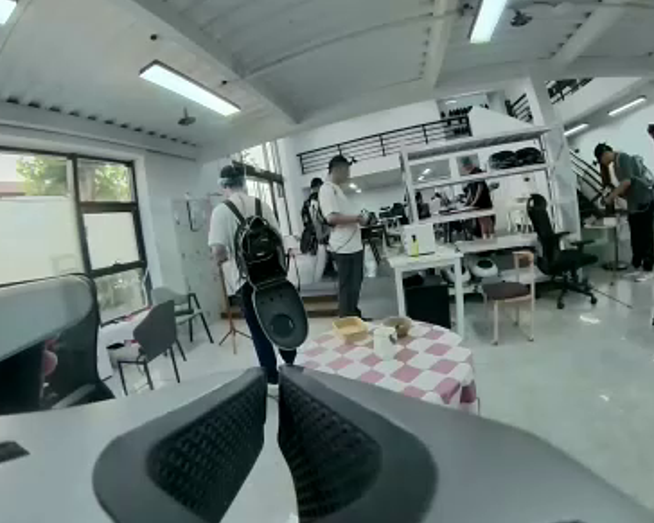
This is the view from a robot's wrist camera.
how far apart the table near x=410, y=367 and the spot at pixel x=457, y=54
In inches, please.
141.9 in
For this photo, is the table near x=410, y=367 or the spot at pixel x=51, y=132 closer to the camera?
the table near x=410, y=367
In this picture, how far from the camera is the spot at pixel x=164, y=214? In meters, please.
3.156 m
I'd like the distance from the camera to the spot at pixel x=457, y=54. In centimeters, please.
269.2 cm
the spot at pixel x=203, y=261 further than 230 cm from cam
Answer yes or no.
yes
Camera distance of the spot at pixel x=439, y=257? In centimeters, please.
231.2 cm
